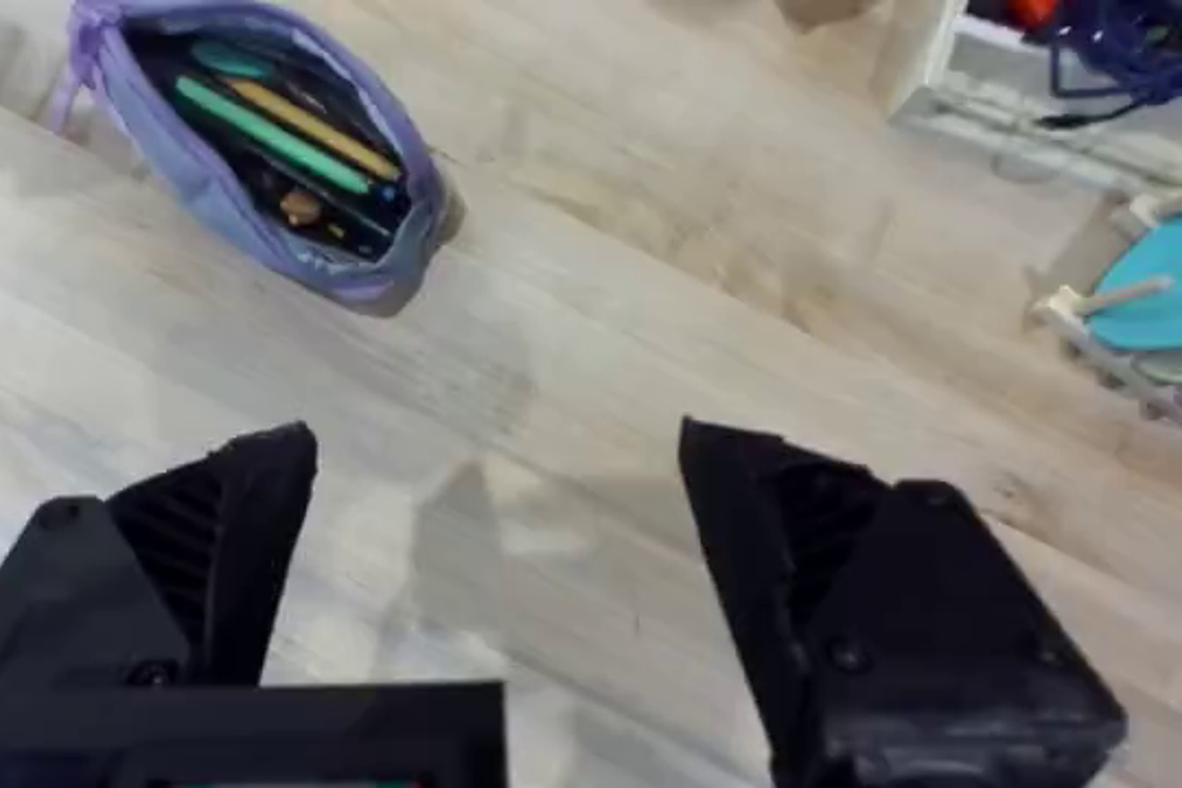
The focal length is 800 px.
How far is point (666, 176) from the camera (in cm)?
44.7
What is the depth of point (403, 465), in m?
0.431
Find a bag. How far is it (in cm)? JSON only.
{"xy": [362, 272], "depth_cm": 38.5}
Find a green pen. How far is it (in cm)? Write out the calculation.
Location: (211, 101)
Edge pixels: (176, 81), (368, 191)
Size in pixels = √((368 − 176)² + (191 − 81)²) = 221 px
Physical size ≈ 11.4 cm
Distance = focal length × physical size / size in pixels = 800 × 11.4 / 221 = 41.3 cm
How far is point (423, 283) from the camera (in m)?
0.444
